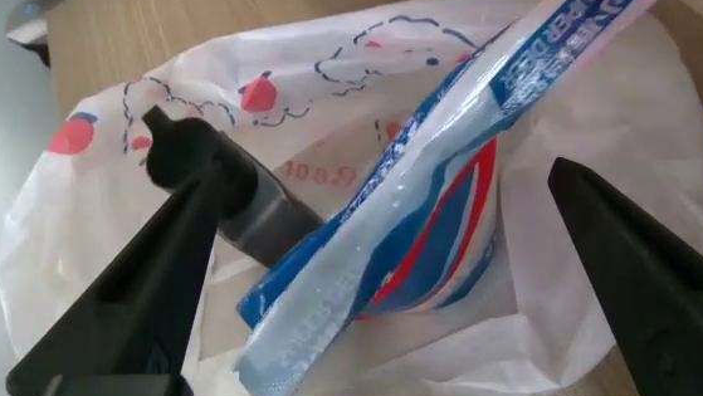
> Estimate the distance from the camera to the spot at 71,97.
0.399m.
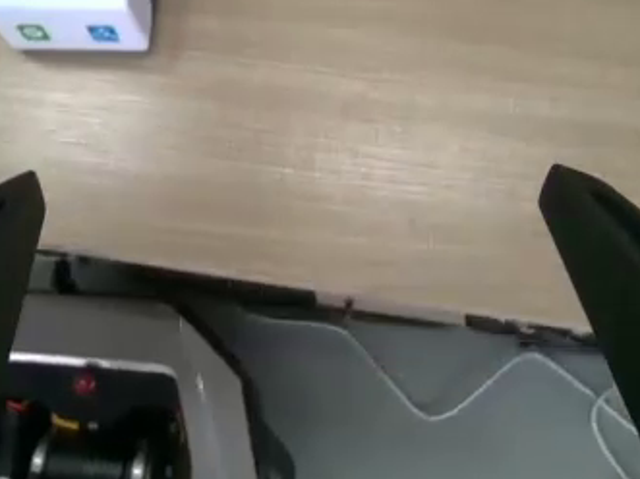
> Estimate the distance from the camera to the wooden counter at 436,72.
0.401m.
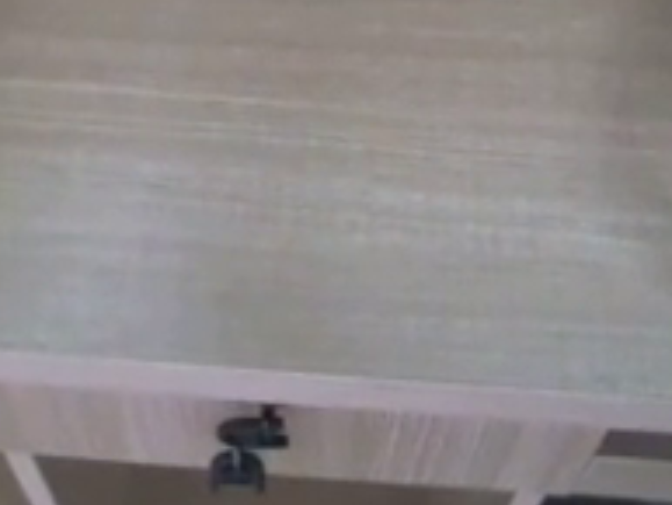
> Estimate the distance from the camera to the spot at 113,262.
0.442m.
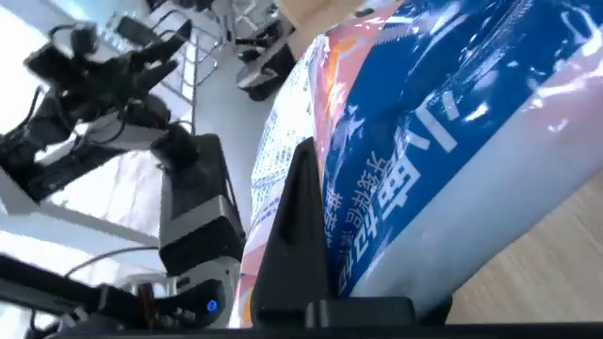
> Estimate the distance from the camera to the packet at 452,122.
0.055m.
